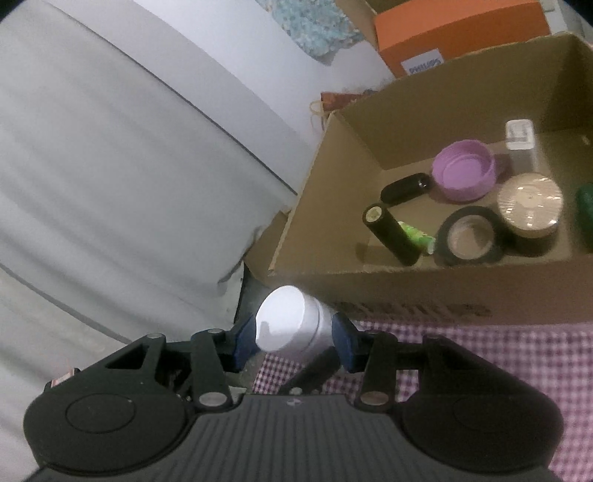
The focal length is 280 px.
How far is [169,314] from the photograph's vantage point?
1.007 metres

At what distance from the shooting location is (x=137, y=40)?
2.327ft

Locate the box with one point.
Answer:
(407, 292)

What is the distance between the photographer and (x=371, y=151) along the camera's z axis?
33.2cm

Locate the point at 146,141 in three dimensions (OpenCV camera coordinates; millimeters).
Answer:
(-600, -452, 936)

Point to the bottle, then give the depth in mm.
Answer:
[285, 322], 185 mm

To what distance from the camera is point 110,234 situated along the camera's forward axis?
33.81 inches

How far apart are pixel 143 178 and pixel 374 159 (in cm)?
93.9

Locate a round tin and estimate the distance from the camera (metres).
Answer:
(528, 203), 0.154 metres

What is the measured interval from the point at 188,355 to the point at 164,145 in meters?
1.138

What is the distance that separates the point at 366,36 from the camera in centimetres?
45.4

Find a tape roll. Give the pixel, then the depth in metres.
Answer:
(469, 238), 0.217 metres

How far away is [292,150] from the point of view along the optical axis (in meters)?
1.112

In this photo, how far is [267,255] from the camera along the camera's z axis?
51.52 inches

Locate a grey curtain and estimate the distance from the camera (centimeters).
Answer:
(110,167), 85.0 centimeters

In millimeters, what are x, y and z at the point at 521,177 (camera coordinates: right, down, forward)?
(183, -62, 163)

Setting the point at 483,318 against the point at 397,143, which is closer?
the point at 483,318

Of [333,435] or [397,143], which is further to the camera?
[397,143]

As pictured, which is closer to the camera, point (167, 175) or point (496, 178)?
point (496, 178)

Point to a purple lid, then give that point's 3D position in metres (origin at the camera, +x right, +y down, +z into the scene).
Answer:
(464,171), at (0.178, -0.086, 0.245)

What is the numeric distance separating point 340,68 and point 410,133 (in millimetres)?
1252

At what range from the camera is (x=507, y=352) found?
15.3cm

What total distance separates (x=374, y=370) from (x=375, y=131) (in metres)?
0.303
